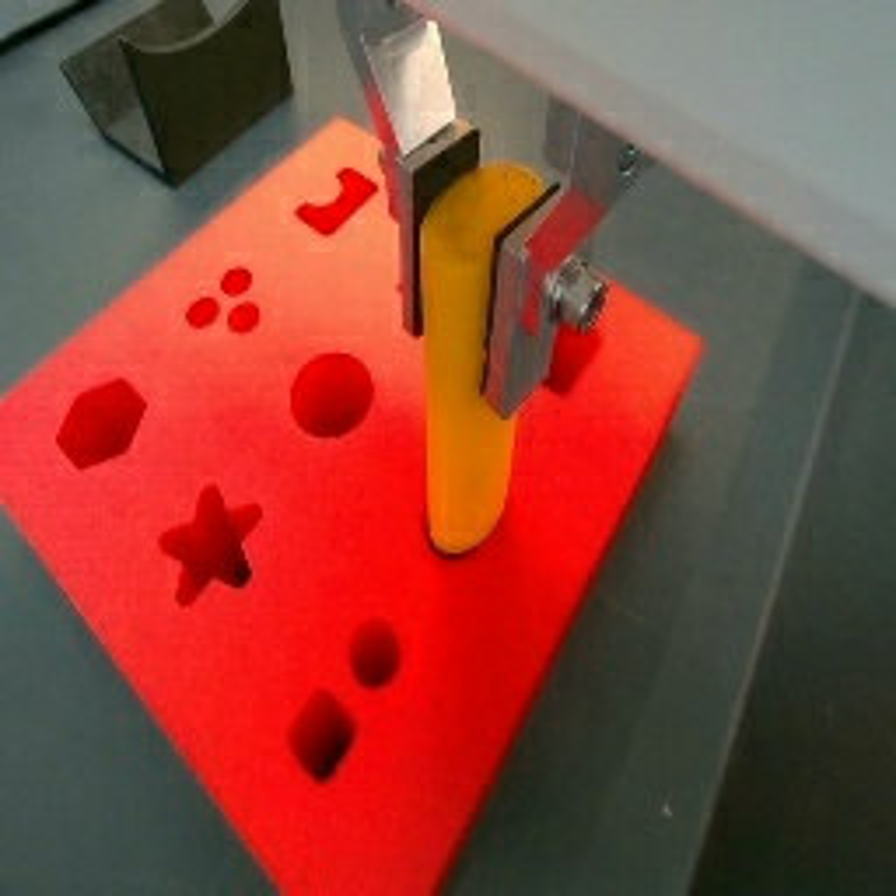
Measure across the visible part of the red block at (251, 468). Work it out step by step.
Actual size ≈ 23.3 cm
Opposite edges: (61, 353), (555, 651)
Size in the image = sqrt((555 - 61)^2 + (651 - 353)^2) = 577 px
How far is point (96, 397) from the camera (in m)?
0.238
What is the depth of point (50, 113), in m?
0.422
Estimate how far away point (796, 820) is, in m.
0.175
